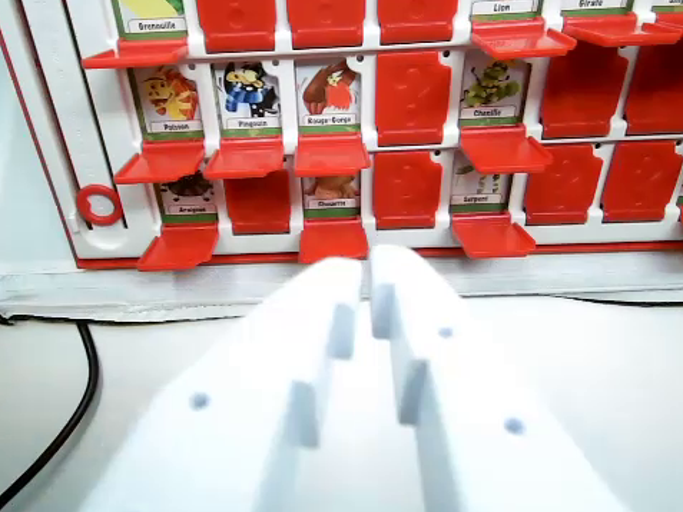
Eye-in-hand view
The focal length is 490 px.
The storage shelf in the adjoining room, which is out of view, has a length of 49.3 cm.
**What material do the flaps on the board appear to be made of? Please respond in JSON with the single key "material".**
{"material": "plastic"}

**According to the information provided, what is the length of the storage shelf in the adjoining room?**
49.3 cm

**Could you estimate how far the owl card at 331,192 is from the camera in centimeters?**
22.1

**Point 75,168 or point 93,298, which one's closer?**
point 75,168

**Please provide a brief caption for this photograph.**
Gripper before an animal guessing game

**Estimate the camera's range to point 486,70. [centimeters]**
19.3

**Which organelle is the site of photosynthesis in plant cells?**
The chloroplast

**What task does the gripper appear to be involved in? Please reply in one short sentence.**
The gripper appears to be positioned to interact with a board game of flip-down panels.

